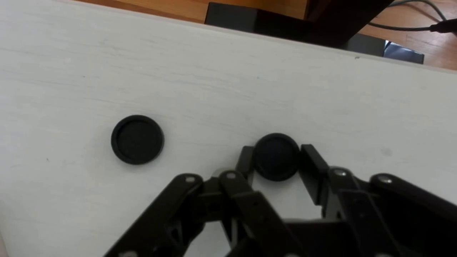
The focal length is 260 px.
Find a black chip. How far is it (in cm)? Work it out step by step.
Location: (137, 136)
Edge pixels: (111, 139), (163, 139)
Span in the image = 163 - 111 = 52 px
Physical span ≈ 3.1 cm
Distance from the camera = focal length · physical span / span in the image = 260 · 3.1 / 52 = 15.5 cm
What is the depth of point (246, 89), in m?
0.175
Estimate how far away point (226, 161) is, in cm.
16.8
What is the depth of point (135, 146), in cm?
16.1
